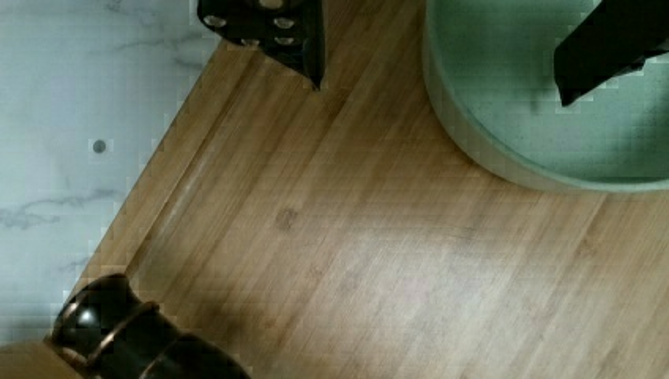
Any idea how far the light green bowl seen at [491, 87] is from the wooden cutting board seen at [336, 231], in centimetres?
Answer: 8.6 cm
